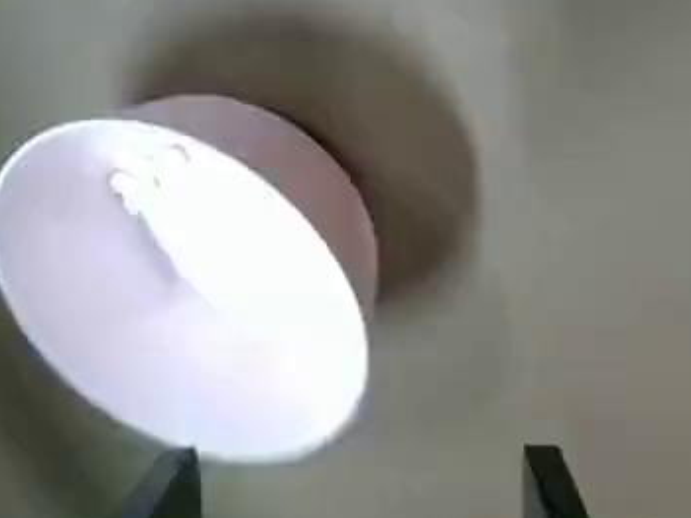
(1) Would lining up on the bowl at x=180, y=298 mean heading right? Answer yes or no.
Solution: No.
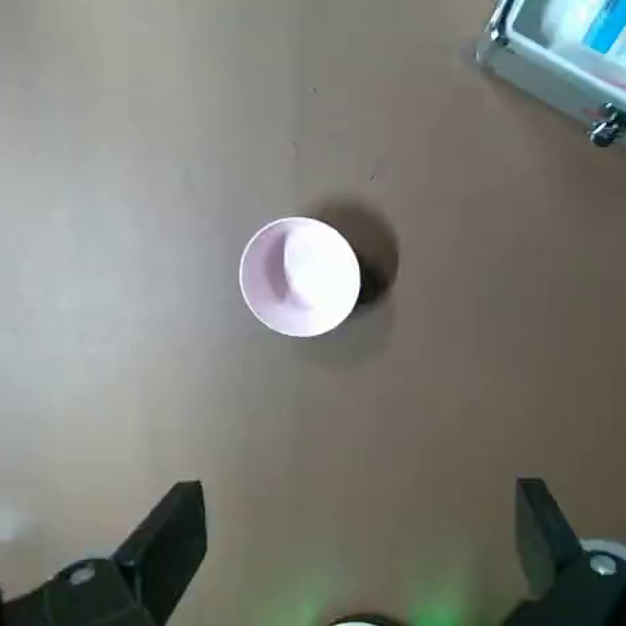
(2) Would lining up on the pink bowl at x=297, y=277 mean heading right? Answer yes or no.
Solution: No.
